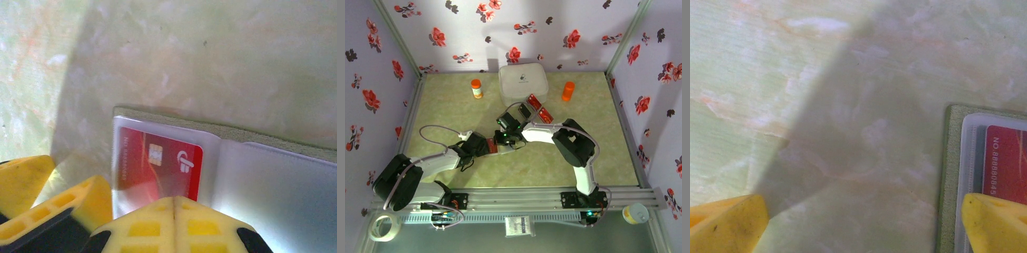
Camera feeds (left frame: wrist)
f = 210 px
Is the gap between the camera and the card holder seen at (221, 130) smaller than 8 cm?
no
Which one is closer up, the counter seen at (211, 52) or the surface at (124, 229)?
surface at (124, 229)
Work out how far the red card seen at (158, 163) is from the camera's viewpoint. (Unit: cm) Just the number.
12.0
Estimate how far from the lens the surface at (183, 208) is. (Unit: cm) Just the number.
7.9
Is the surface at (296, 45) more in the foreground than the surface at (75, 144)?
yes
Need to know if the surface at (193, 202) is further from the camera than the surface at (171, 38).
no
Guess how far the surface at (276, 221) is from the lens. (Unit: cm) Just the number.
9.1
